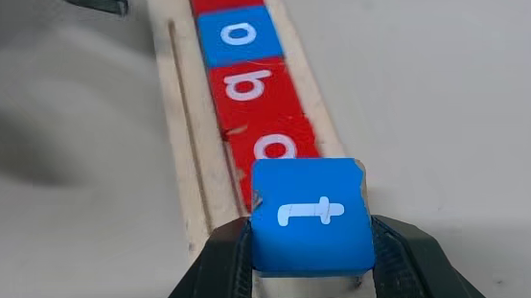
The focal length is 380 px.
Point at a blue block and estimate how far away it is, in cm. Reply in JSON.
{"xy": [236, 35], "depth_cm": 14.1}
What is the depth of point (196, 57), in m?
0.15
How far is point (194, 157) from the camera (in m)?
0.13
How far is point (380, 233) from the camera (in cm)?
8.7
